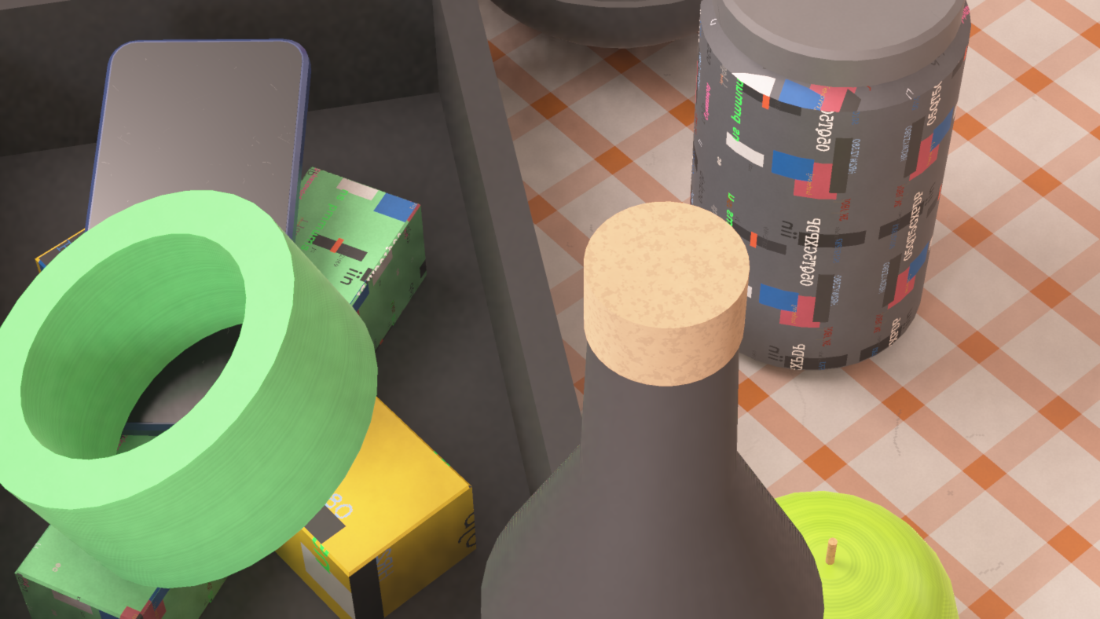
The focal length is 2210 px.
**Question:** What's the distance to the spot at column 943, row 64 from the camera position in m? No need to be exact. Tell me briefly.
**Answer:** Roughly 0.66 m.

**Question:** From where the camera sits, does the spot at column 952, row 171 lie nearer than the spot at column 209, row 358?
**Answer:** nope

**Question:** What's the depth of the spot at column 172, row 9 in this frame in m? No need to be exact. Answer in a sentence.
**Answer:** It's about 0.79 m away.

**Question:** Guess how far the spot at column 220, row 388 is from the lens. Measure in m. No need to be exact. Answer in a sentence.
**Answer:** I'd say 0.61 m.

